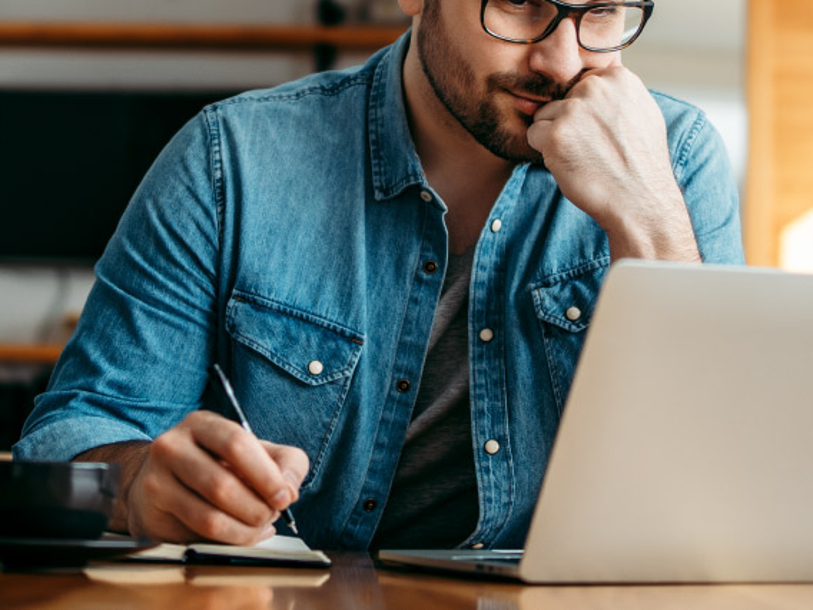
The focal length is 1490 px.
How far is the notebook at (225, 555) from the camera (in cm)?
84.9
